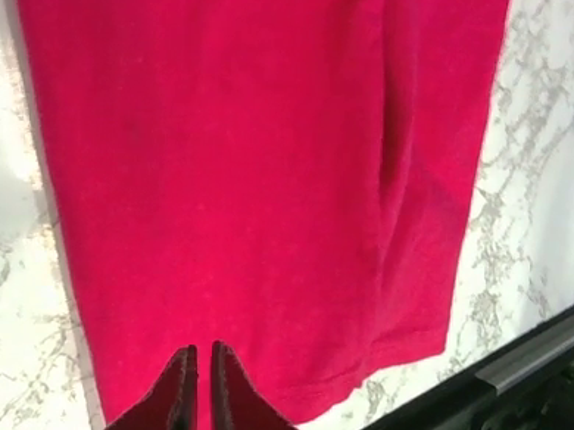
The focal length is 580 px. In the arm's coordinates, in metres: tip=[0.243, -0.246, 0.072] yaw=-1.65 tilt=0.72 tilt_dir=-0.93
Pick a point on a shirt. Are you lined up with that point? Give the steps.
Shirt: pixel (245, 124)
Spot straight below the gripper: (105, 281)
Offset right in the image ≈ 0.053 m
Offset up in the image ≈ 0.047 m
Image right, in the arm's axes = (cos(yaw), sin(yaw)) = (cos(-1.65), sin(-1.65)) = (-0.079, -0.997)
Image up, in the arm's axes = (-sin(yaw), cos(yaw)) = (0.997, -0.079)
Move = offset right × image right + offset up × image up = 0.053 × (-0.079, -0.997) + 0.047 × (0.997, -0.079) = (0.043, -0.057) m
New position = tip + move = (0.243, -0.246) + (0.043, -0.057) = (0.286, -0.303) m
Distance to move = √(0.043² + (-0.057)²) = 0.071 m
Lined up (within 0.02 m)? 0.071 ≥ 0.02, so no
